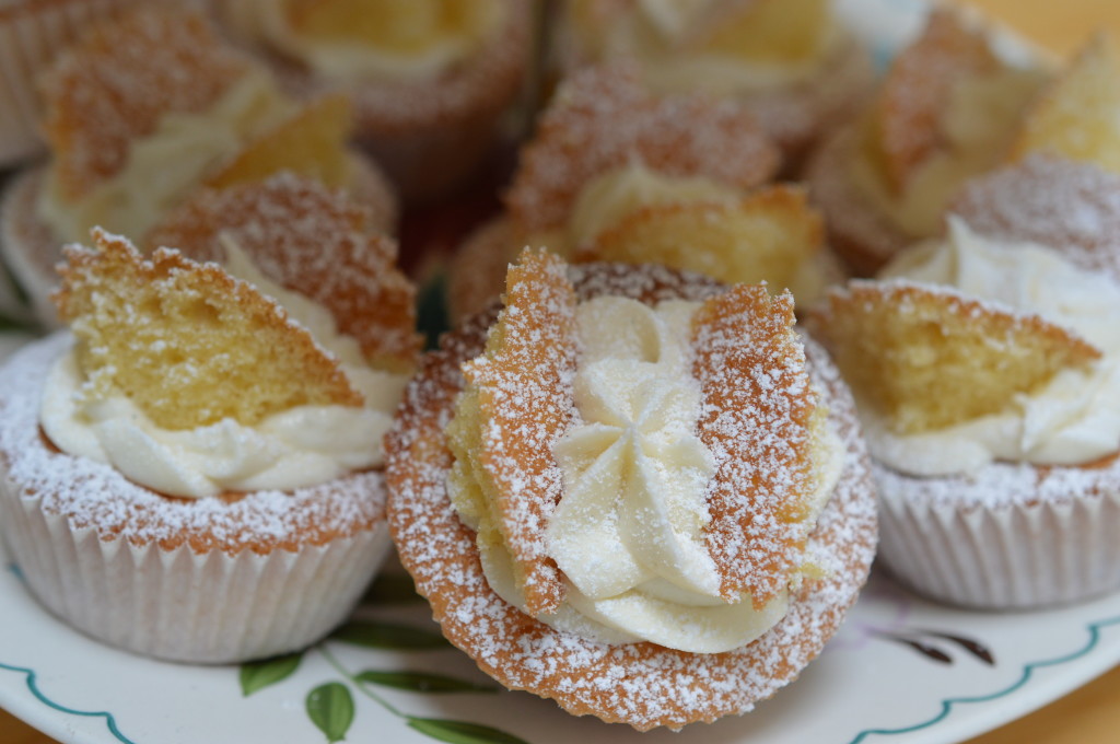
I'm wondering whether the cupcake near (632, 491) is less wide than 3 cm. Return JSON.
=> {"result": false}
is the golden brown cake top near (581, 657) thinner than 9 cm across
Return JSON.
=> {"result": true}
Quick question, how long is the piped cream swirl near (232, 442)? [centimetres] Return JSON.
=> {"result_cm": 4.8}
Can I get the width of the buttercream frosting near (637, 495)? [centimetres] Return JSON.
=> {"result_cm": 4.5}
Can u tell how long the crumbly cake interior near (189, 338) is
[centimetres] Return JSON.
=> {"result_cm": 4.4}
